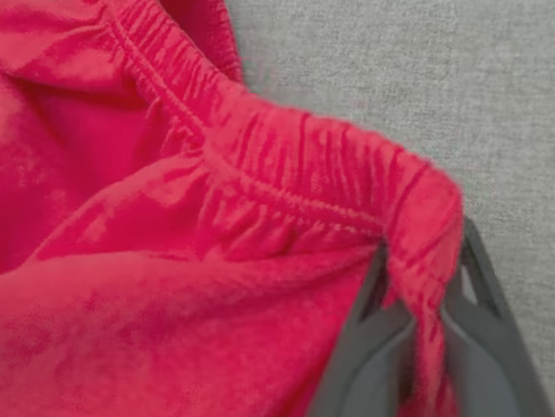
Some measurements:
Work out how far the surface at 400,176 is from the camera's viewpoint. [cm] 11.4
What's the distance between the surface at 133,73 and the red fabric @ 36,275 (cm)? 6.3
